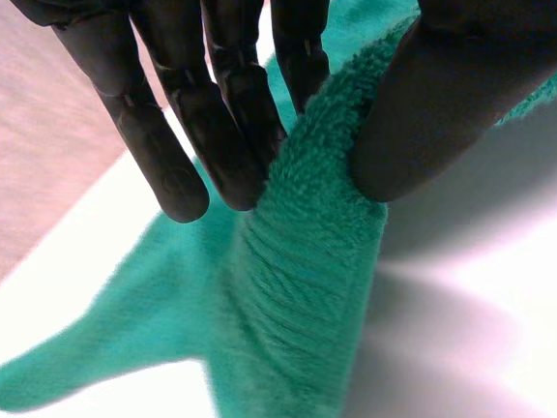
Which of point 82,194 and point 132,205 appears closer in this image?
point 132,205

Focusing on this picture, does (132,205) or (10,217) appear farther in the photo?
(10,217)

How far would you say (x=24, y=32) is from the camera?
53.9 cm

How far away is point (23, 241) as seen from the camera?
554 mm

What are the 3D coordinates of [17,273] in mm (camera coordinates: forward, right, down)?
(519, -356, 88)

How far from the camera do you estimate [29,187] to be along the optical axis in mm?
555

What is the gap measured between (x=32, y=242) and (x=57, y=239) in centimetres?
7.9

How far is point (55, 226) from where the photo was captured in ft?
1.89

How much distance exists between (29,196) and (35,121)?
110 mm

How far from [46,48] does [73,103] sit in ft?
0.26

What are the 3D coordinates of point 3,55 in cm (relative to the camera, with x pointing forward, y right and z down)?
(52.5, -37.7, -21.0)

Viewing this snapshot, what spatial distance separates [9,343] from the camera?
355mm

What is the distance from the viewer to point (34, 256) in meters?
0.53

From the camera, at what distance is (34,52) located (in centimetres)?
54.8

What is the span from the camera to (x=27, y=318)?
1.215ft

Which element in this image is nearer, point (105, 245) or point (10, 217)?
point (105, 245)

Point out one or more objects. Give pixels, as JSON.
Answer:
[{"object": "towel", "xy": [294, 307]}]

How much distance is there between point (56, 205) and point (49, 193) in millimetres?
21
